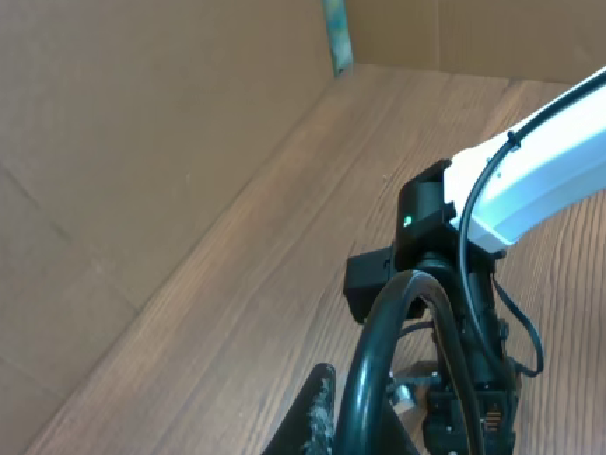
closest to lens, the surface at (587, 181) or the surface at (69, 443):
The surface at (587, 181).
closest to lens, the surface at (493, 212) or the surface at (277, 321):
The surface at (493, 212).
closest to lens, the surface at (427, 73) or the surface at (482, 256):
The surface at (482, 256).
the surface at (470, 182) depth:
303 millimeters.
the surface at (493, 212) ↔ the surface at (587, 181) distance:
59 millimeters.
